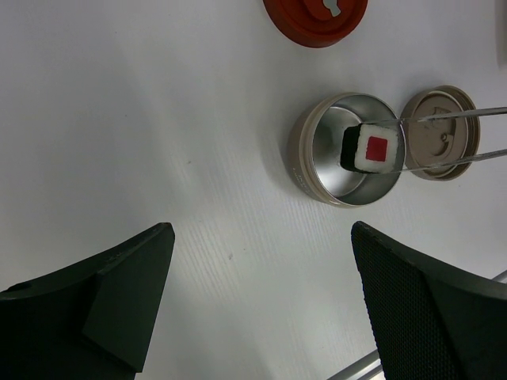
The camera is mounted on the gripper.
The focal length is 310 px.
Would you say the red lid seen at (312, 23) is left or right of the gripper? Right.
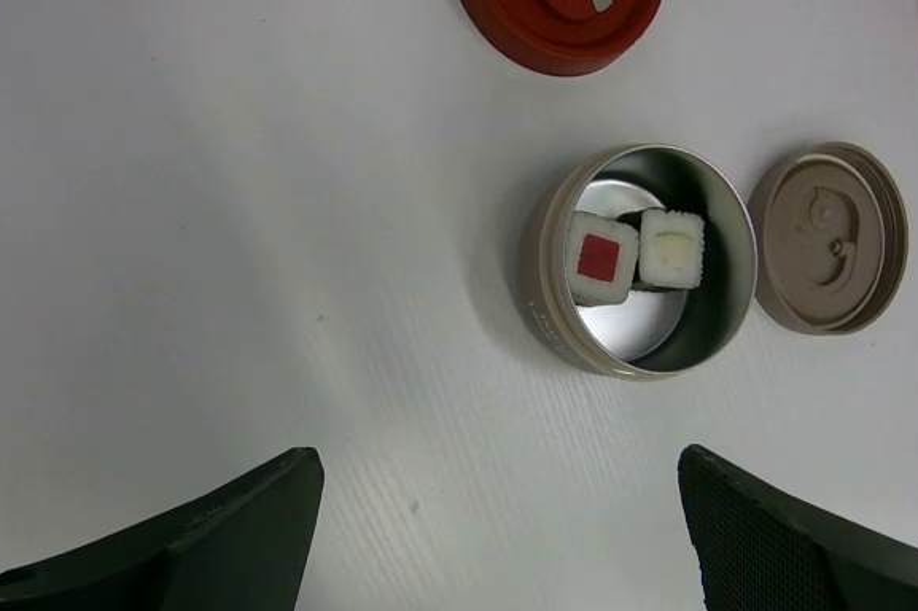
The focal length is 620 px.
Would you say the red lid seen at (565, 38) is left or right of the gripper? Right.
